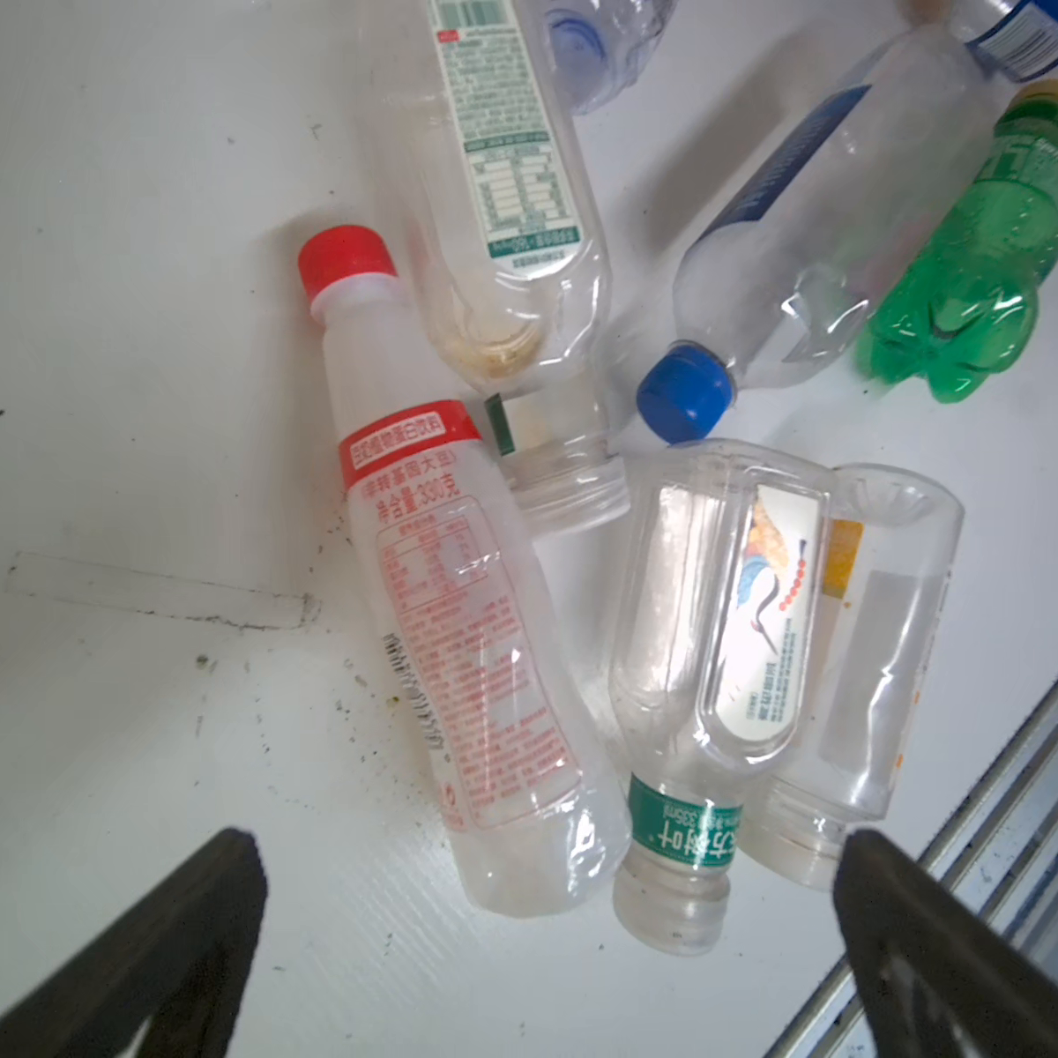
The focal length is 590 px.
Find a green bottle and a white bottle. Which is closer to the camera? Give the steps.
Green bottle: pixel (950, 328), depth ≈ 24.2 cm
White bottle: pixel (527, 784), depth ≈ 16.4 cm
Depths: 16.4 < 24.2
Closer to the camera: white bottle
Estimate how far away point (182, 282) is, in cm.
19.3
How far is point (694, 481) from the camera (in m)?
0.197
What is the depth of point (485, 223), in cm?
16.8
